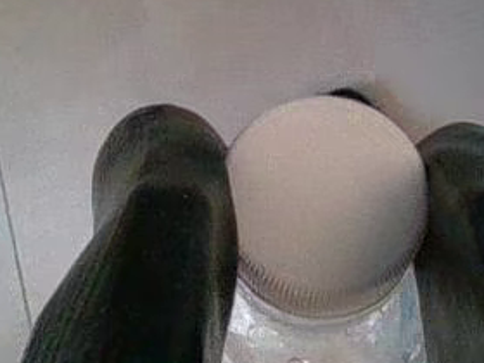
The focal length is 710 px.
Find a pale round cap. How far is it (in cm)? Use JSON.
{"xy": [327, 178], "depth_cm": 9.0}
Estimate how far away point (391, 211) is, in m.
0.088
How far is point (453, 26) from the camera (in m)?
0.618
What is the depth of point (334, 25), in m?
0.628
